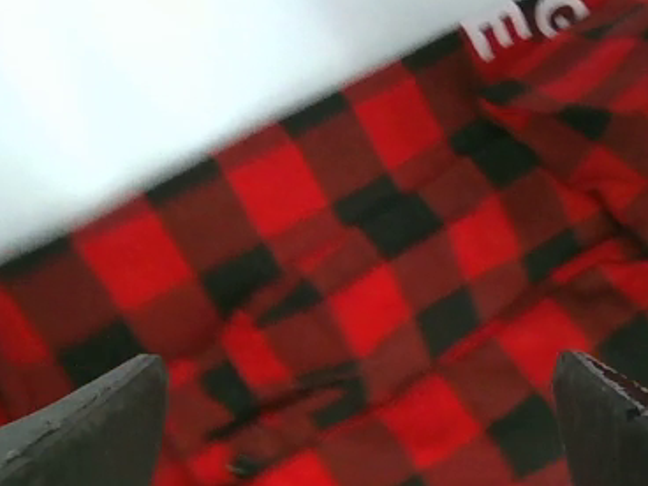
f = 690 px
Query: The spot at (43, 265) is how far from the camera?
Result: 33.4 centimeters
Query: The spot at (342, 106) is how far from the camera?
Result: 37.4 centimeters
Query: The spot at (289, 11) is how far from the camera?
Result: 38.9 centimeters
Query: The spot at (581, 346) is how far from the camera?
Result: 35.6 centimeters
